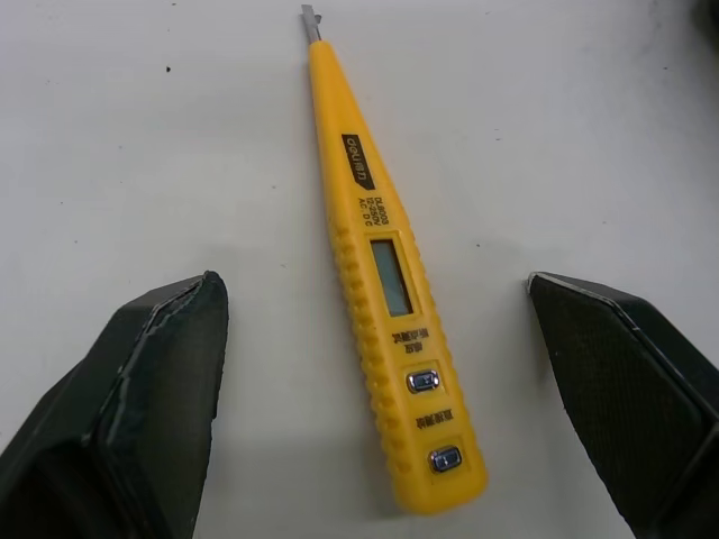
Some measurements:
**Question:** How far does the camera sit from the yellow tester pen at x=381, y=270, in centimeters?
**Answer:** about 8.9 centimetres

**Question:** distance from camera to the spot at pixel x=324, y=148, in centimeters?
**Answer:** about 9.9 centimetres

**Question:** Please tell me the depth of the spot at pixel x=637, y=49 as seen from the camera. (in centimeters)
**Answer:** about 13.8 centimetres

